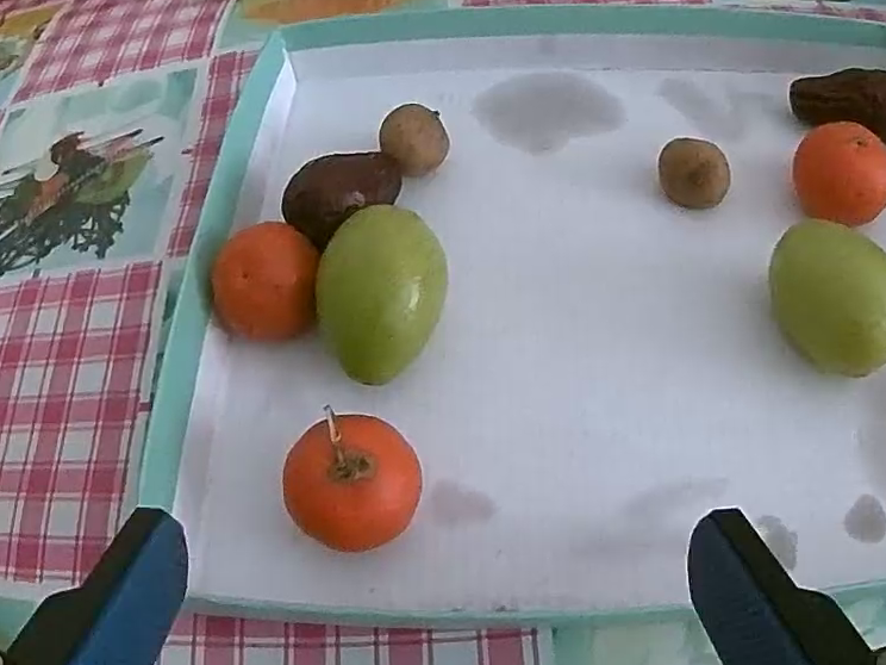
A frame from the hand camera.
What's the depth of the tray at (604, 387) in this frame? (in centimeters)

About 21.2 centimeters

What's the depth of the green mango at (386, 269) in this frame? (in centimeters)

About 20.3 centimeters

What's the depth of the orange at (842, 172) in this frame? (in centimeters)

About 21.6 centimeters

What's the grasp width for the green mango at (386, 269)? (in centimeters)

About 3.7 centimeters

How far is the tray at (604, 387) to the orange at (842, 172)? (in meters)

About 0.112 meters

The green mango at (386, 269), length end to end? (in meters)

About 0.052 meters

